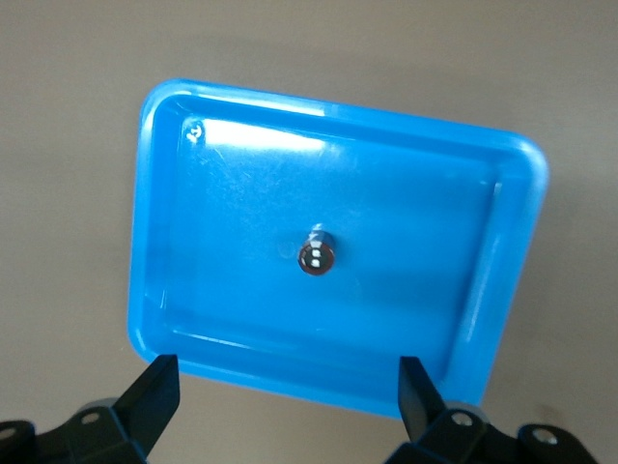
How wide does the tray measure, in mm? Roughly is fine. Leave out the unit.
334
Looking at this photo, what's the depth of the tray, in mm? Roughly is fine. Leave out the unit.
346
